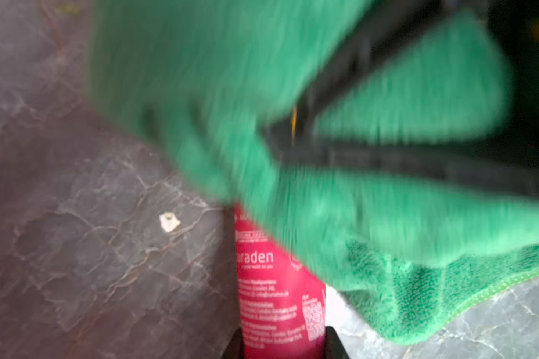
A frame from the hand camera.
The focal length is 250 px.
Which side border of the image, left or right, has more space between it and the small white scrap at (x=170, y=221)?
Right
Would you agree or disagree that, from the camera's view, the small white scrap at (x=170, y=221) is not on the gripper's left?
Disagree
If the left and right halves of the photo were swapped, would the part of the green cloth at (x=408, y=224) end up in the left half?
Yes
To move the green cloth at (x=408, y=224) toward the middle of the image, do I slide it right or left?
Left
